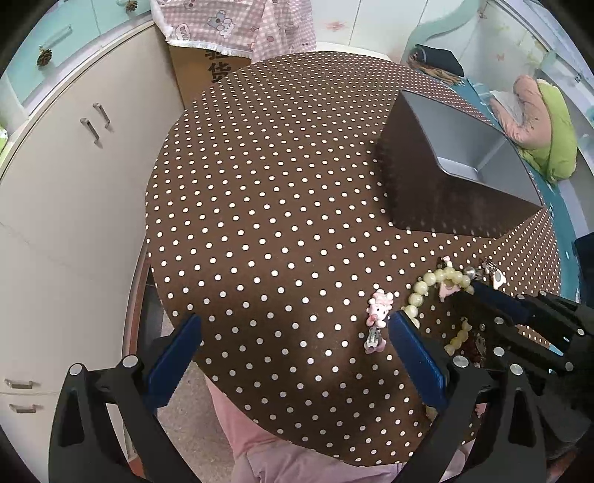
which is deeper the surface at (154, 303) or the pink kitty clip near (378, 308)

Measured from the camera, the farther of the surface at (154, 303) and the pink kitty clip near (378, 308) is the surface at (154, 303).

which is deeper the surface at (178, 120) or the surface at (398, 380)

Measured from the camera, the farther of the surface at (178, 120) and the surface at (398, 380) is the surface at (178, 120).

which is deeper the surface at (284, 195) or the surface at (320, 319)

Measured from the camera, the farther of the surface at (284, 195) and the surface at (320, 319) is the surface at (284, 195).

